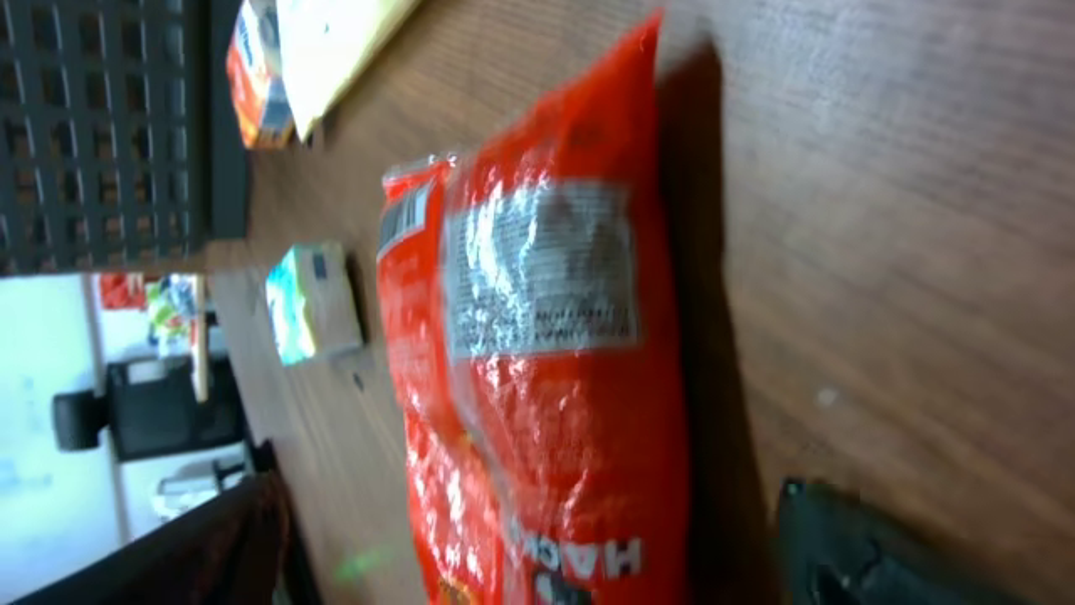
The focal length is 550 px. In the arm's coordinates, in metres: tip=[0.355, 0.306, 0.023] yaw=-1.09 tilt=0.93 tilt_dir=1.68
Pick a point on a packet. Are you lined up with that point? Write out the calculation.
Packet: pixel (555, 370)
Spot straight below the gripper: (553, 492)
Offset right in the picture ≈ -0.002 m
Offset up in the picture ≈ 0.022 m
Picture right, in the arm's axes = (cos(yaw), sin(yaw)) = (cos(-1.09), sin(-1.09)) = (0.462, -0.887)
Picture up, in the arm's axes = (-sin(yaw), cos(yaw)) = (0.887, 0.462)
Move = offset right · picture right + offset up · picture up = -0.002 · (0.462, -0.887) + 0.022 · (0.887, 0.462) = (0.019, 0.012) m
New position = tip + move = (0.355, 0.306) + (0.019, 0.012) = (0.374, 0.318) m
Length of the move = √(0.019² + 0.012²) = 0.022 m
Lined up (within 0.02 m)? 0.022 ≥ 0.02, so no
